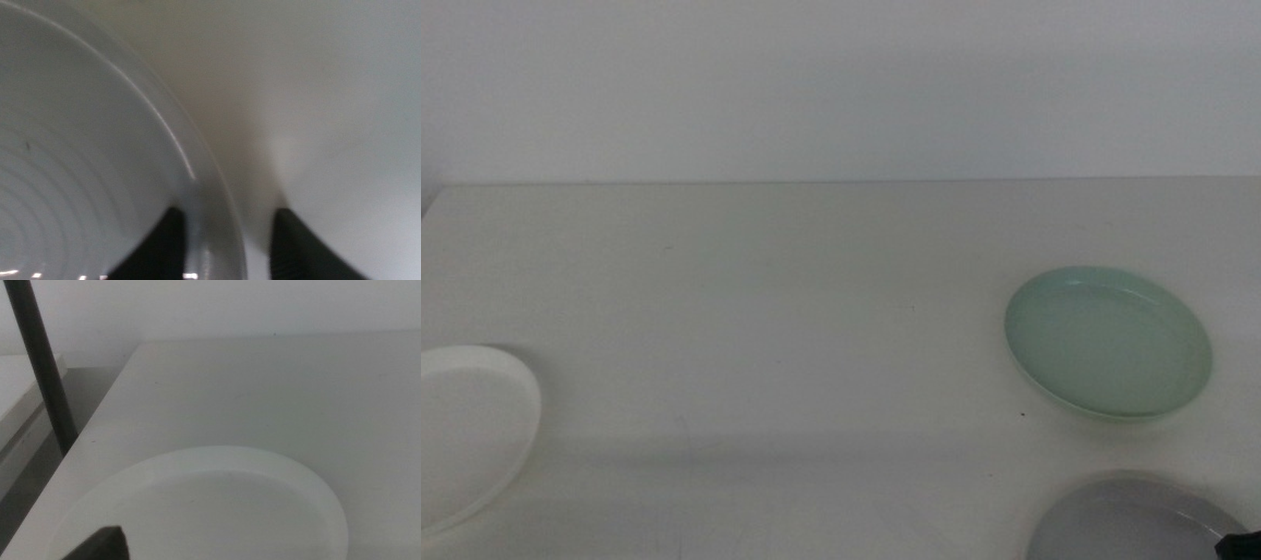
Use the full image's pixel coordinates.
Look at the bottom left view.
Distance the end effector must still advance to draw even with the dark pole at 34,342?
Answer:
30.2 centimetres
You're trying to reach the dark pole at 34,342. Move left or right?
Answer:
left
